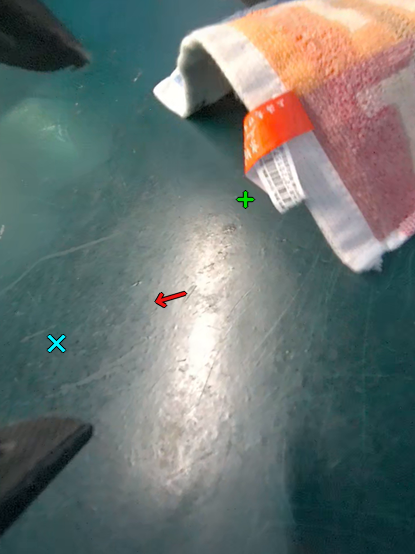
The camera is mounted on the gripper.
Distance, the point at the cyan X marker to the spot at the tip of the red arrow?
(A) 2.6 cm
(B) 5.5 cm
B
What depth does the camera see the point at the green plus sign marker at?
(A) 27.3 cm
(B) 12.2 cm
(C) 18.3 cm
C
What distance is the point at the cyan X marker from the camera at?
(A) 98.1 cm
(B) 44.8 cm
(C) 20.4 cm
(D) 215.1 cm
C
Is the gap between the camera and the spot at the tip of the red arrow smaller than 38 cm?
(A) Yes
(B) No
A
